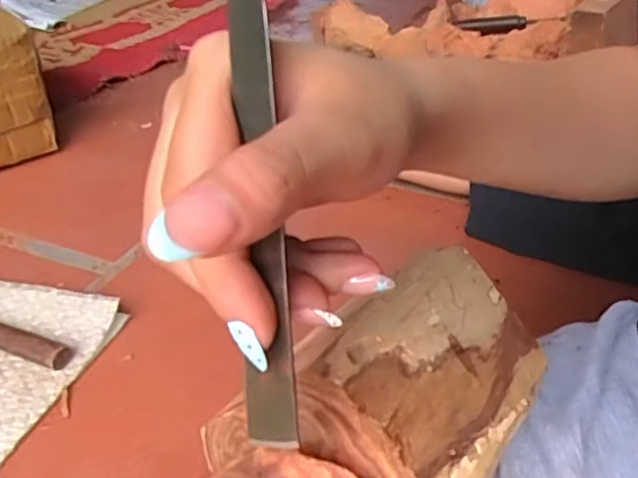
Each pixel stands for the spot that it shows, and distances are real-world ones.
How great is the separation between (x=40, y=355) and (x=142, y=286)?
0.112 m

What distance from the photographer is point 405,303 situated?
0.234m

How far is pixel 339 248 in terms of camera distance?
7.65 inches

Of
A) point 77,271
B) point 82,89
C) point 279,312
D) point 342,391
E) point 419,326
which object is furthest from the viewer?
point 82,89

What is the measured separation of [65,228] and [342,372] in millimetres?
561

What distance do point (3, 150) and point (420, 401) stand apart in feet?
2.339

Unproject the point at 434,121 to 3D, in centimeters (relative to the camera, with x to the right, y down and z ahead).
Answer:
(4.2, -4.3, 20.7)

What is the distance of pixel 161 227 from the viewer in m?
0.129

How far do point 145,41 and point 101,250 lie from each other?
2.208ft

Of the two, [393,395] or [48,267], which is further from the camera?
[48,267]

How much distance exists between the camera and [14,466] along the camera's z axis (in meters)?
0.463

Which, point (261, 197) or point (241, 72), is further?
point (241, 72)

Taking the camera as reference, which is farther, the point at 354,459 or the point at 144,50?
the point at 144,50

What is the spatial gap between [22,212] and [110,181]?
10.8 centimetres

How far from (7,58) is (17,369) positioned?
37.7cm

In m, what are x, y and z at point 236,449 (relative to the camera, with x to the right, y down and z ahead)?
(-0.028, 0.074, 0.233)

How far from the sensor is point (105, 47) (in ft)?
3.774

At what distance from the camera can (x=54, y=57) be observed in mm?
1112

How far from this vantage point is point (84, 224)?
698mm

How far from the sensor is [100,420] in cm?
49.0

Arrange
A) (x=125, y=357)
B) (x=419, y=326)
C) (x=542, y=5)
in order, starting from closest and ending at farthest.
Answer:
(x=419, y=326) < (x=125, y=357) < (x=542, y=5)

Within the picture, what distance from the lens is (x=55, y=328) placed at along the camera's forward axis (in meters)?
0.559

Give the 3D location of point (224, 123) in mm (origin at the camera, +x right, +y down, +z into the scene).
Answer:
(-24, -31, 160)
